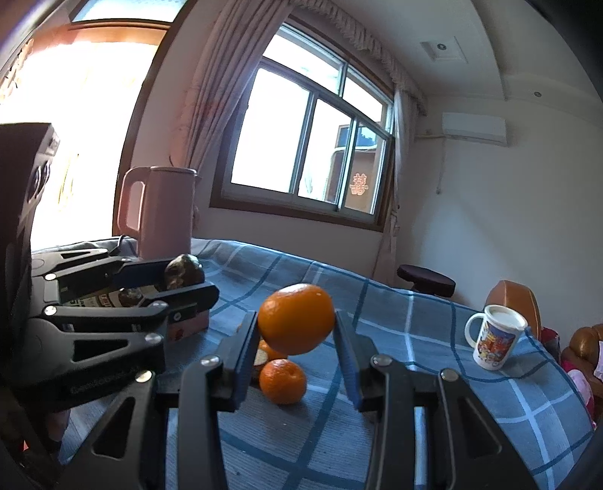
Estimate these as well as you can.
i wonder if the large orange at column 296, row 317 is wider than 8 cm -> No.
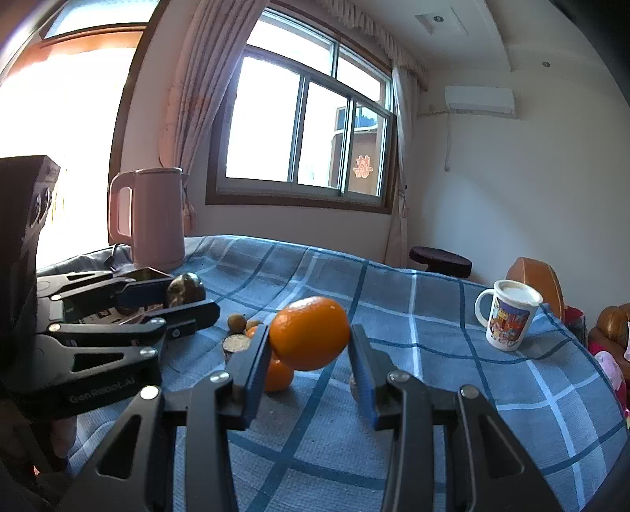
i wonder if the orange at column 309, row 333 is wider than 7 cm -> No.
